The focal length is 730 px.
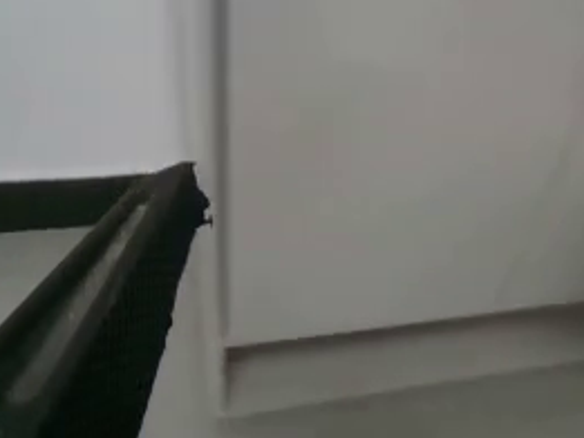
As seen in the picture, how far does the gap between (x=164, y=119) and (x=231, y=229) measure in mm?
249

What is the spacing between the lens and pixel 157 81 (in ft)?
2.031

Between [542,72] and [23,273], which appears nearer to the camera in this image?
[542,72]

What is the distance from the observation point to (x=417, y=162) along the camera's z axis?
409 millimetres

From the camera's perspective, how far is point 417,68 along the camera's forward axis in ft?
1.177

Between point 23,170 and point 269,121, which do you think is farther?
point 23,170

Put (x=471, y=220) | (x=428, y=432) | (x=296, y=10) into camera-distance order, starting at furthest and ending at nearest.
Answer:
(x=428, y=432), (x=471, y=220), (x=296, y=10)

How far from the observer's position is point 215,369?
21.82 inches

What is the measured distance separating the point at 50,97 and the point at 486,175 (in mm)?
363

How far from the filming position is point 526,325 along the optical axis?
66.9 cm

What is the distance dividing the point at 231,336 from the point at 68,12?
0.265 metres

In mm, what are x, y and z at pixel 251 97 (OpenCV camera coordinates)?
(-18, -58, 357)

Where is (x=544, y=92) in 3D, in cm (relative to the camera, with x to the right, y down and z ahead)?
(13.8, -7.0, 38.4)

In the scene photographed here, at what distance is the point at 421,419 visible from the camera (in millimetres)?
625

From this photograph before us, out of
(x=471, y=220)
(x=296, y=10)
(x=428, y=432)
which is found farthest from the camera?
(x=428, y=432)

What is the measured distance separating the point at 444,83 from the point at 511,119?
0.171 feet

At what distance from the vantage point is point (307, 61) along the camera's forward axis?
1.134 ft

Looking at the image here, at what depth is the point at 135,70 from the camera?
60.7 centimetres

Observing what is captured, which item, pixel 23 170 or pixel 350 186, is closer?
pixel 350 186

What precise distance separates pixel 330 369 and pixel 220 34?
14.63 inches

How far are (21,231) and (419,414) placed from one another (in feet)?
1.283

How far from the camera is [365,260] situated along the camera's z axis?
0.470 m

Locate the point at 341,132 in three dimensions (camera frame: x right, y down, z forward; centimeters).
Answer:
(2.7, -4.5, 38.3)
